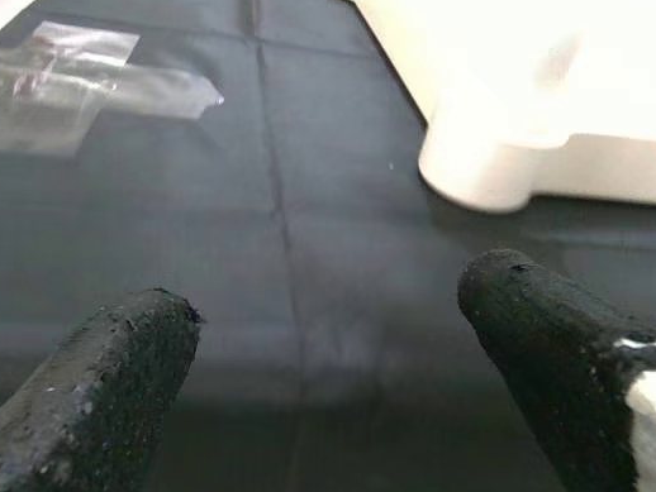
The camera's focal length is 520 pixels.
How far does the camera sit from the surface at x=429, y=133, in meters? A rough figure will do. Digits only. 0.24
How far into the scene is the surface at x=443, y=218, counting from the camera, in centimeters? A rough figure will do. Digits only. 23
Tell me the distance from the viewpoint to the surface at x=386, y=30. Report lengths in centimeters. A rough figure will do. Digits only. 37
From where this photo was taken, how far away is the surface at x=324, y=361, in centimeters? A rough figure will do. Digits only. 16
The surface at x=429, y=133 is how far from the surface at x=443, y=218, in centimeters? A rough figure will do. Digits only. 5
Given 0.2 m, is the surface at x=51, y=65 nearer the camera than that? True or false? false
